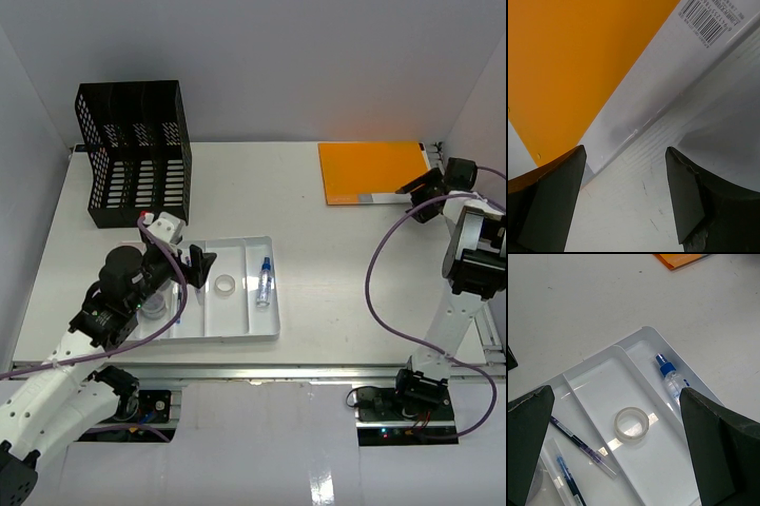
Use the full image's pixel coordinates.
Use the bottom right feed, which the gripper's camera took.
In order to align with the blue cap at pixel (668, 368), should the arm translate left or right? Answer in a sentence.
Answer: Horizontally, the blue cap at pixel (668, 368) is offset from the gripper to the right.
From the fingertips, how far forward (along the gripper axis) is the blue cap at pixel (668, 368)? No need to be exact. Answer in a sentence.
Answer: Depth-wise, along the approach, the blue cap at pixel (668, 368) lies in front of the fingers by 16 centimeters.
